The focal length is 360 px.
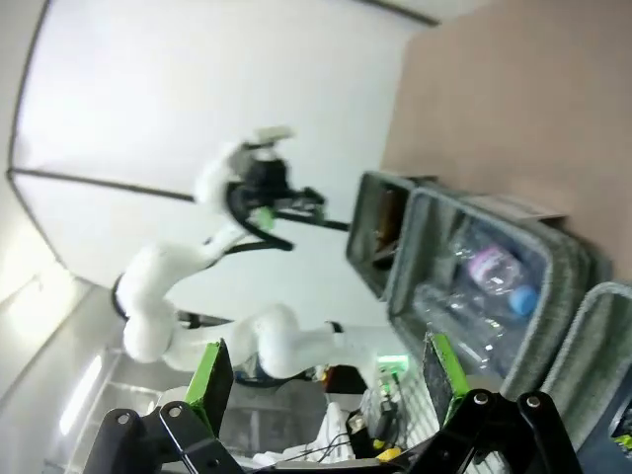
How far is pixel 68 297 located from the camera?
2.311 m

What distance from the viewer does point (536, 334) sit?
0.261 meters

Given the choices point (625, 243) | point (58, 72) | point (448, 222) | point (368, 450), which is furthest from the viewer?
point (58, 72)

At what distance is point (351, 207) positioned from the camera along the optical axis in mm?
1376

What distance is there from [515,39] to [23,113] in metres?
1.623

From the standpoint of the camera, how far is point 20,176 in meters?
1.096

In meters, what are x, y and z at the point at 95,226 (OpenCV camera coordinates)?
(-0.950, -0.075, 1.336)

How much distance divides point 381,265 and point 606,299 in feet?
1.900

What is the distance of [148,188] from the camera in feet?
4.027

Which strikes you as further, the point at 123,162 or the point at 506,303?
the point at 123,162

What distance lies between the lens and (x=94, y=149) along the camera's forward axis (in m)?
1.144

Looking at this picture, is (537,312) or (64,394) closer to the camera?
(537,312)

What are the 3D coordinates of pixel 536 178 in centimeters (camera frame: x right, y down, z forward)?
(27.9, -8.3, 38.9)

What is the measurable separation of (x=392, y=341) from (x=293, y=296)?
0.742 m

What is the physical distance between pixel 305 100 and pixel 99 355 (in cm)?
312.4

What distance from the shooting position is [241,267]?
1472 mm

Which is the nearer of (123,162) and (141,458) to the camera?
(141,458)

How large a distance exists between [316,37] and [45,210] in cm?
134.3

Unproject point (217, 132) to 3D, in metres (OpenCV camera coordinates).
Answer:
(-0.356, -0.401, 1.215)

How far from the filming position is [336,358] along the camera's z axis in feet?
2.831

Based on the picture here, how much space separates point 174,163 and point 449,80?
98.5cm

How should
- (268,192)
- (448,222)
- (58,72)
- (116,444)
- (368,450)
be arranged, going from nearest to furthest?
(116,444) → (448,222) → (268,192) → (368,450) → (58,72)

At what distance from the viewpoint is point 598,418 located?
23.1cm
